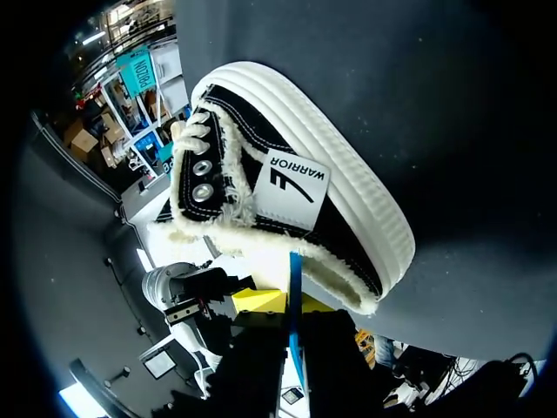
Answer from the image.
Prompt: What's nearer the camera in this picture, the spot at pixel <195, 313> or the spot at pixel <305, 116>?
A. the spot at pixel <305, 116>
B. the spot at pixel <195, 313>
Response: A

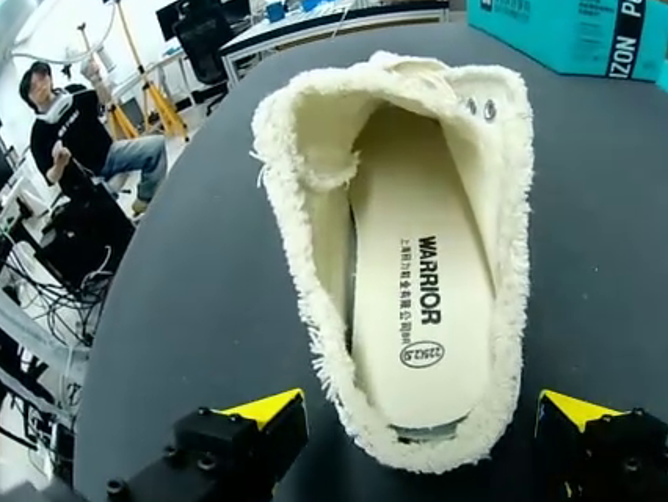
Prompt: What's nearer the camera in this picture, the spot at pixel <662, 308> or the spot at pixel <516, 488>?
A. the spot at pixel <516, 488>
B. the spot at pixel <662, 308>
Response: A

